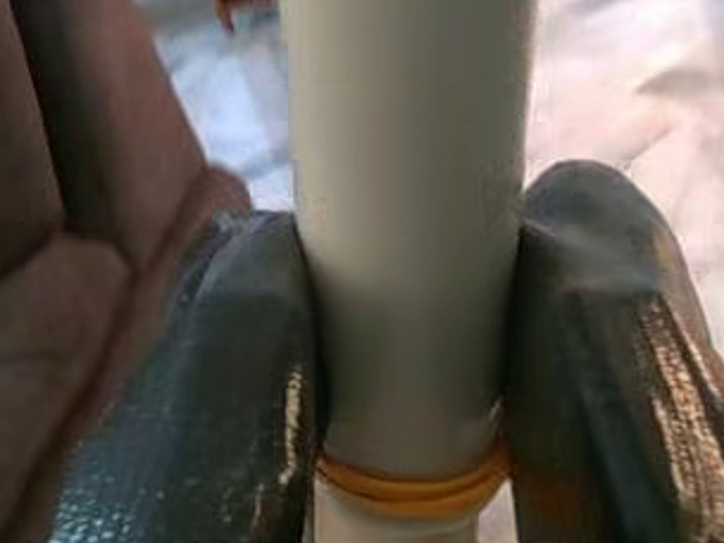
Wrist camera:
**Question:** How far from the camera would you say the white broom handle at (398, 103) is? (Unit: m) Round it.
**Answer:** Its depth is about 0.07 m.

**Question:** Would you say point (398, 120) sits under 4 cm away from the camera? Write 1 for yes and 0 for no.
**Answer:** 0

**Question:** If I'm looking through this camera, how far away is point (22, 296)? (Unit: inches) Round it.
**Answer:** 30 in, roughly.

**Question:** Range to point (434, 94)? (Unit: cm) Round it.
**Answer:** About 7 cm.

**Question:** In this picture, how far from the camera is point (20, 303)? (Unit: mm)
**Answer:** 763 mm, roughly.

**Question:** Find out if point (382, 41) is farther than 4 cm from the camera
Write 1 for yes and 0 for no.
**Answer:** 1

